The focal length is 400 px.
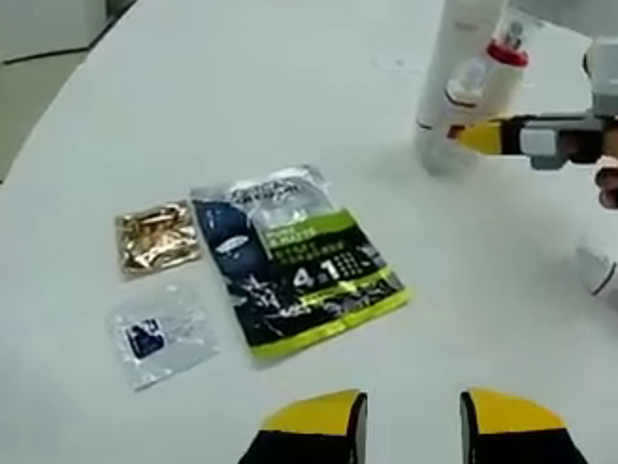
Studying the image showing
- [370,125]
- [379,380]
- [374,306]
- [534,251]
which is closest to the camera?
[379,380]

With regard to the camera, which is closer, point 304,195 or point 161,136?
point 304,195

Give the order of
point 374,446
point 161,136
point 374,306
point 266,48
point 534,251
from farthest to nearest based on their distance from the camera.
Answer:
point 266,48, point 161,136, point 534,251, point 374,306, point 374,446

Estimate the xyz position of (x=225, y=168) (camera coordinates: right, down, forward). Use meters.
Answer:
(-0.076, -0.054, 0.346)

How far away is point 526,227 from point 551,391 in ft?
0.54

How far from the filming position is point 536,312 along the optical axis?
10.52 inches

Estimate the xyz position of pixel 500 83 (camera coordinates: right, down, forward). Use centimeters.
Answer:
(17.3, -13.9, 32.0)

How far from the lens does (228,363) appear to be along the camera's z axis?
0.23 m

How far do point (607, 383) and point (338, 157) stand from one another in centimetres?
30.8

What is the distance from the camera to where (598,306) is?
27.0cm

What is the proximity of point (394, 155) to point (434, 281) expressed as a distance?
151 millimetres

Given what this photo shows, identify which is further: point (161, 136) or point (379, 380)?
point (161, 136)

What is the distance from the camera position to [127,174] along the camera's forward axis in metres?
0.33

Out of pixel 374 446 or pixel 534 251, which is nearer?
pixel 374 446

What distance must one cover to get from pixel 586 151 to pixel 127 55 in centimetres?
56.5

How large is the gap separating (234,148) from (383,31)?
1.405 feet

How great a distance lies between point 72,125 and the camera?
369 millimetres

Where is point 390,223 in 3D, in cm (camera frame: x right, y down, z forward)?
(6.7, -0.7, 32.0)

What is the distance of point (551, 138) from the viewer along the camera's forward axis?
0.801ft

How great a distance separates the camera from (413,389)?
22.7 centimetres

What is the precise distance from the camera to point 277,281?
270 mm

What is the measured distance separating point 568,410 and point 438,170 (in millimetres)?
252

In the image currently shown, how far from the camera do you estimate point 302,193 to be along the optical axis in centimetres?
33.4
